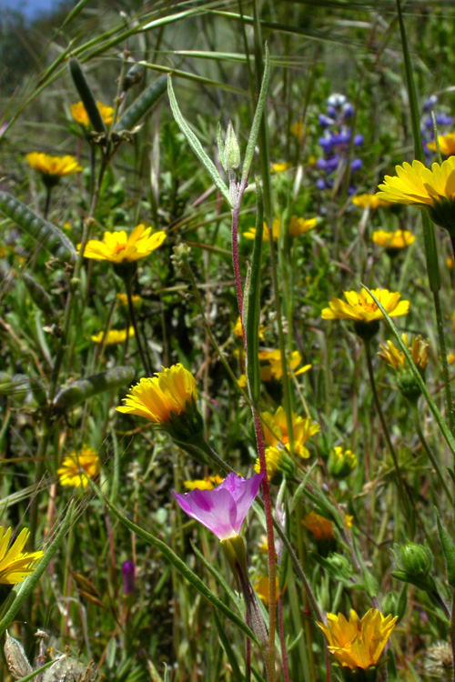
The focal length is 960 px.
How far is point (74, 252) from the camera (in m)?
0.441
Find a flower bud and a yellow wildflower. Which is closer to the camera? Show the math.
Flower bud: at (414, 565), depth ≈ 33.4 cm
Yellow wildflower: at (365, 305), depth ≈ 43.3 cm
Depths: 33.4 < 43.3
Closer: flower bud
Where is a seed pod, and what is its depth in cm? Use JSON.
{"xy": [92, 386], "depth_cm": 42.4}
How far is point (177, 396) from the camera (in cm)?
33.0
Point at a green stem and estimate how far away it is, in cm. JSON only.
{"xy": [384, 425], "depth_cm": 41.9}
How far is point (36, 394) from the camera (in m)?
0.433
